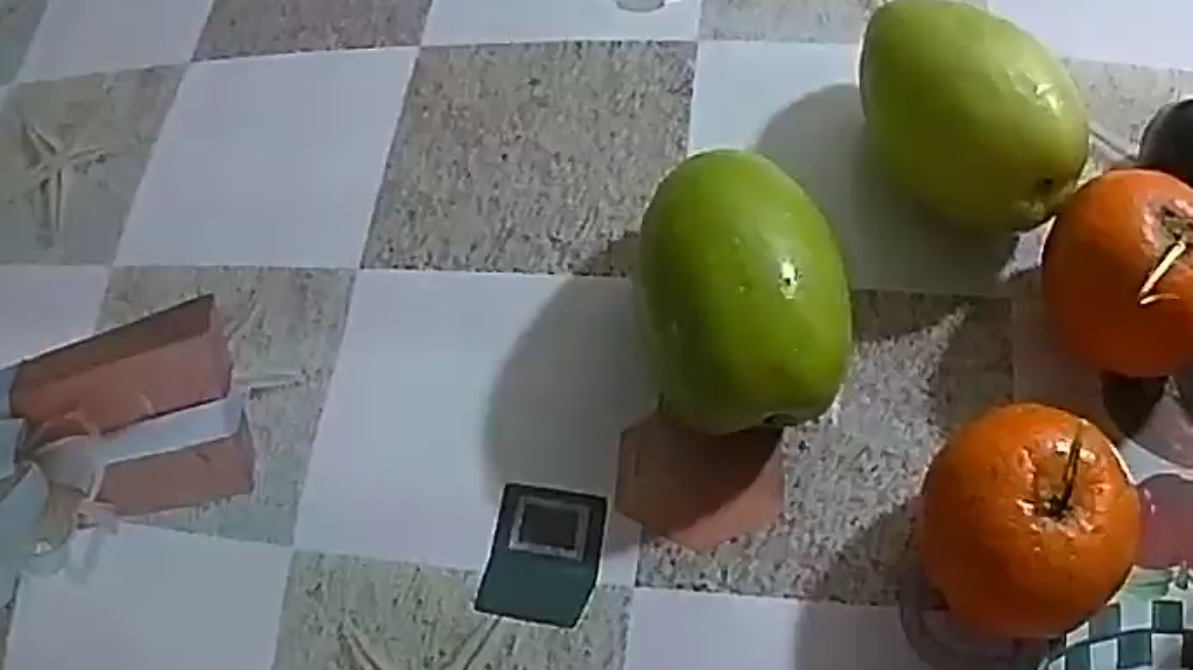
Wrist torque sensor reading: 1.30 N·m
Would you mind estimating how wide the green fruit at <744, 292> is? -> About 3.5 centimetres.
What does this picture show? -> Green and orange fruits rest on a checkered, patterned surface, with a dark object partly visible at the right edge.
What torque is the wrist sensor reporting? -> The wrist sensor is reporting 1.30 N·m.
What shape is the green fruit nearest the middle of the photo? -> It is a smooth oval, a bit like an egg.
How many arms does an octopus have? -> An octopus has eight arms.
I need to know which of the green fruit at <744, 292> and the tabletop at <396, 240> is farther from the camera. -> The tabletop.
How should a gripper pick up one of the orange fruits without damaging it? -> Close gently around its sides with light, even pressure so the skin isn't bruised or punctured.
